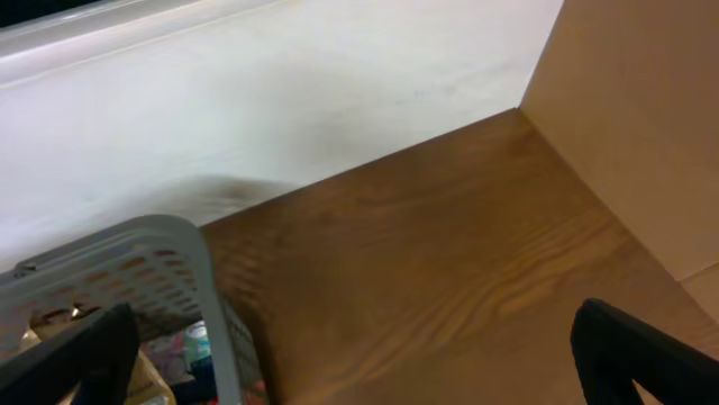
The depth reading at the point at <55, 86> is 15.1 inches.
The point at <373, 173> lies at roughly 27.9 inches from the camera.
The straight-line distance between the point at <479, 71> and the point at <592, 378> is 24.2 inches.
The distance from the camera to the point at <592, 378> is 3.4 inches.
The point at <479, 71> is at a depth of 24.4 inches.
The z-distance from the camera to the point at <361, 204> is 26.6 inches.
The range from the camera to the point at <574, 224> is 24.2 inches.
